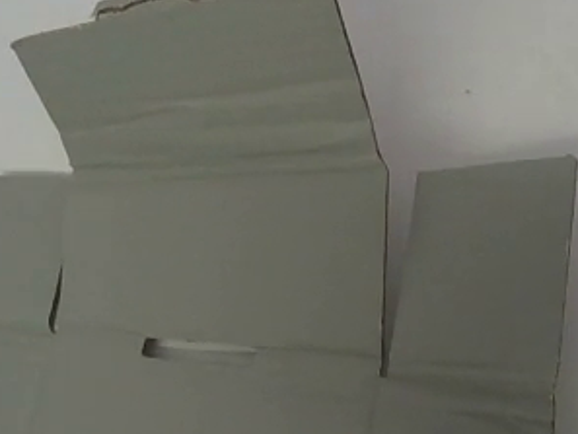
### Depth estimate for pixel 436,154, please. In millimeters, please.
Roughly 183 millimeters.

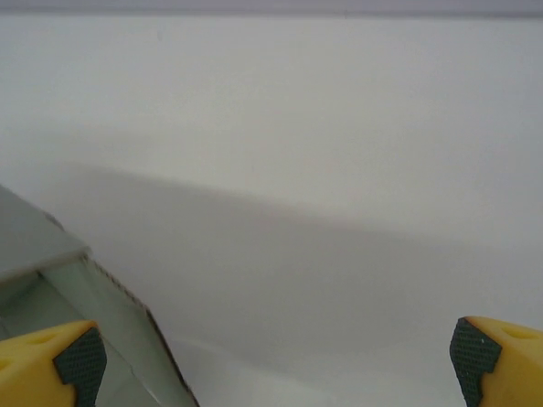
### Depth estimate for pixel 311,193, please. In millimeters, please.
Roughly 293 millimeters.

